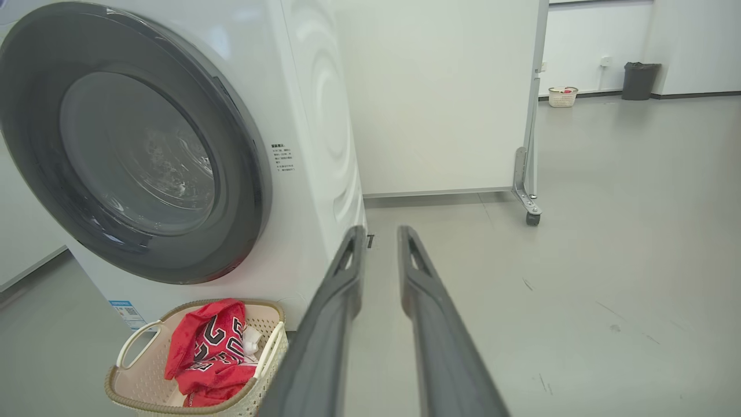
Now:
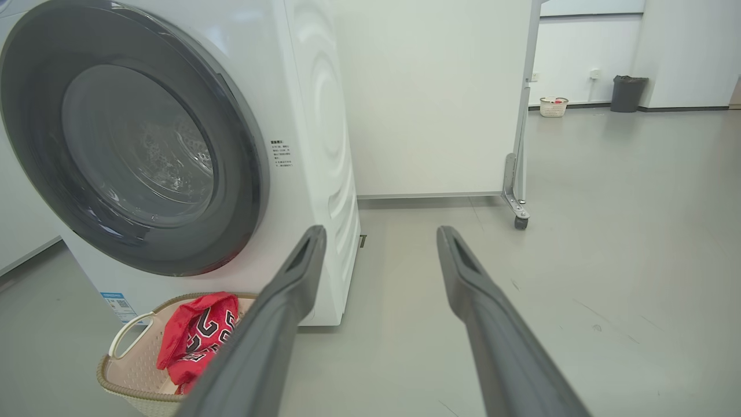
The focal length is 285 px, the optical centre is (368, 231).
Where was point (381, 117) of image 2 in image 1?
[386, 114]
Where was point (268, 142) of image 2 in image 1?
[269, 146]
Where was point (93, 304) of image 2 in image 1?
[103, 310]
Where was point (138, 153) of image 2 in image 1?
[139, 160]
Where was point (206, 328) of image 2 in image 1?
[213, 336]
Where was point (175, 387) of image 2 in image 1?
[182, 398]
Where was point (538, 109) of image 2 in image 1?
[547, 99]
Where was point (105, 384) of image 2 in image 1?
[112, 396]
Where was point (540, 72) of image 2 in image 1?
[549, 60]
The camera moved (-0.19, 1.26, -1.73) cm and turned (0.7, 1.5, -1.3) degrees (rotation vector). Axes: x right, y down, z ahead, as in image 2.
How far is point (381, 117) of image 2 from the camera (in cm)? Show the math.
Same point in image 1: (386, 114)
Lens distortion: small
Without the rotation = (386, 114) rotated by (-0.7, -1.5, 1.3) degrees = (381, 119)
Shift in y = 119 - 117 = 2 px, too small to triangulate
Estimated depth ≈ 97.3 cm
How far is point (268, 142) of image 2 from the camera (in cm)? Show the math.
Same point in image 1: (269, 146)
Lens distortion: small
Without the rotation = (269, 146) rotated by (-0.7, -1.5, 1.3) degrees = (263, 147)
Shift in x = 263 - 268 = -5 px, too small to triangulate
Estimated depth ≈ 45.9 cm
